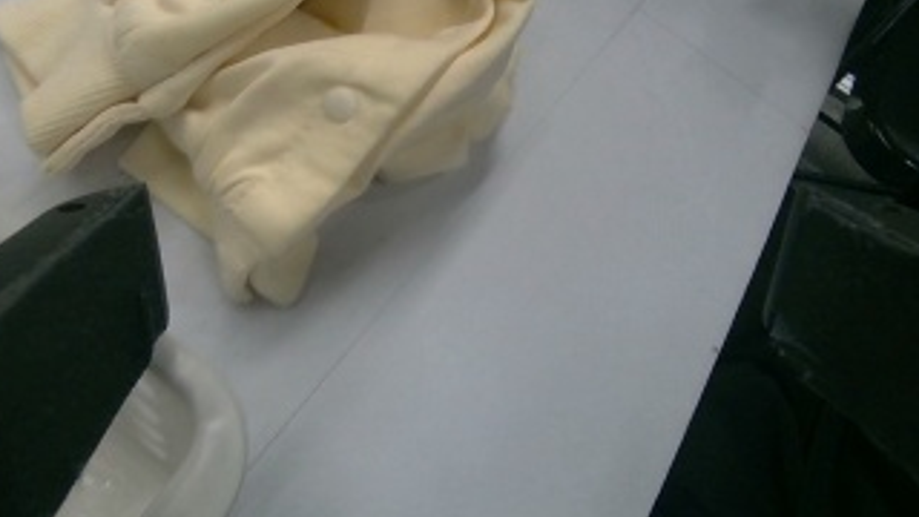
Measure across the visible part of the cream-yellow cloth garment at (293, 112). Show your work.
True span ≈ 15.0 cm
Opposite edges: (24, 112), (504, 112)
Apparent span = 504 - 24 = 480 px
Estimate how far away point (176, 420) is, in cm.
11.2
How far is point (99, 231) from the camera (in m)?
0.07
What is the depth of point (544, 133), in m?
0.26
